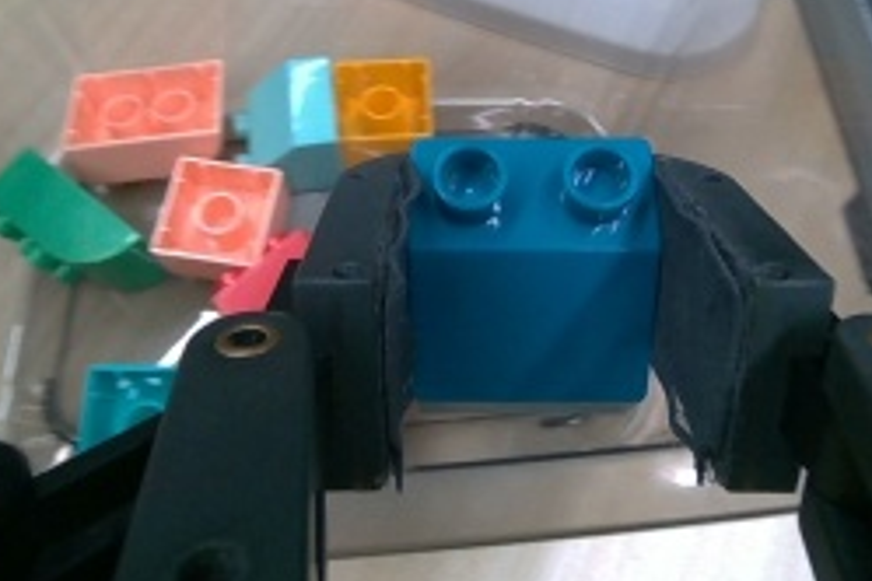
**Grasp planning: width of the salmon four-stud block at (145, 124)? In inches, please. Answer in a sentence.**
The breadth of the salmon four-stud block at (145, 124) is about 1.9 in.

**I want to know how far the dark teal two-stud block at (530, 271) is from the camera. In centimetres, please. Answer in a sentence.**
Seen from the camera, the dark teal two-stud block at (530, 271) lies at a depth of 9.6 cm.

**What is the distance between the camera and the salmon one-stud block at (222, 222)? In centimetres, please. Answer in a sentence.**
In camera coordinates, the salmon one-stud block at (222, 222) has a depth of 22.6 cm.

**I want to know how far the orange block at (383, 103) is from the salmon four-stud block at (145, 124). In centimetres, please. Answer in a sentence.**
distance from the orange block at (383, 103) to the salmon four-stud block at (145, 124) is roughly 7.6 cm

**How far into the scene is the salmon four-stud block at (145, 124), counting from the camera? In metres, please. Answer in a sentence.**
From the lens, the salmon four-stud block at (145, 124) is about 0.241 m away.

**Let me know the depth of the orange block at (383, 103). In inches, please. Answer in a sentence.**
Measured from the camera, the orange block at (383, 103) is 9.9 in away.

